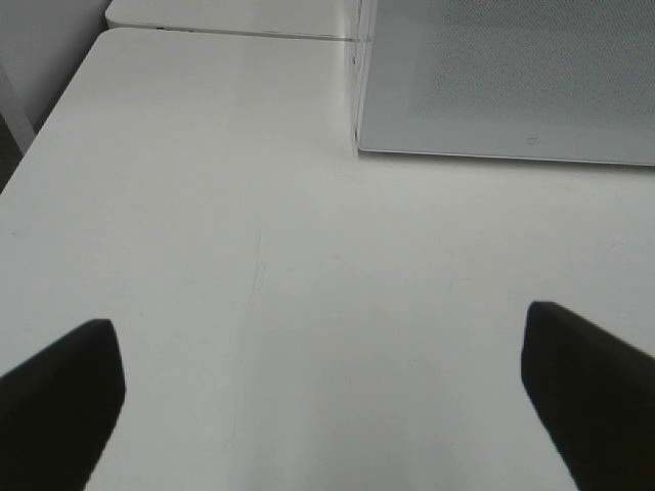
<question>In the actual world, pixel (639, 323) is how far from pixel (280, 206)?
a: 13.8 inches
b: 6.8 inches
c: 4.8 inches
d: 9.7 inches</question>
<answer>a</answer>
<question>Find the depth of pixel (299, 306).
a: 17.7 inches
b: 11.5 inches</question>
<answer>a</answer>
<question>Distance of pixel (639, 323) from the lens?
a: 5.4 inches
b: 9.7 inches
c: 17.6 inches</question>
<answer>c</answer>
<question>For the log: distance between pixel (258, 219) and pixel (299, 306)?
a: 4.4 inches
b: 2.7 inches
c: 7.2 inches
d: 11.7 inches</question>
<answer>a</answer>
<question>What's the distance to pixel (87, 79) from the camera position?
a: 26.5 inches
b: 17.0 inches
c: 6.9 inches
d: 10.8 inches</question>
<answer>a</answer>
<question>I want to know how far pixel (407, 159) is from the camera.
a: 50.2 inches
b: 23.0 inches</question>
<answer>b</answer>
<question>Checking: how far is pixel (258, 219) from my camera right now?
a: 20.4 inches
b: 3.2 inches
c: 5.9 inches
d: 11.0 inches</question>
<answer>a</answer>
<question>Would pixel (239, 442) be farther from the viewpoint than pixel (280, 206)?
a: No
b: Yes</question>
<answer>a</answer>
